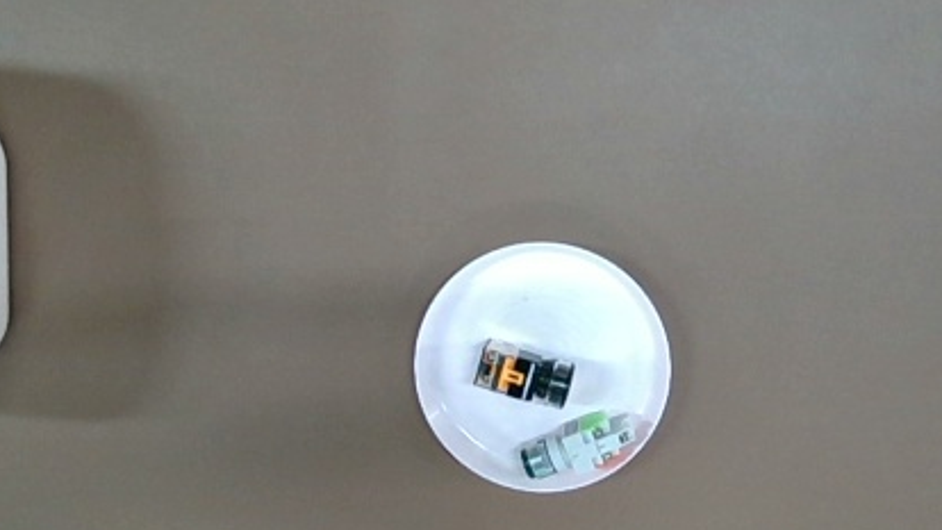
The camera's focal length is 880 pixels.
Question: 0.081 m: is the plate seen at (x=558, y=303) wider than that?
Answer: yes

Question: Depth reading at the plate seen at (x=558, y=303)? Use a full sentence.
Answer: The estimated depth of the plate seen at (x=558, y=303) from the camera is 0.641 m.

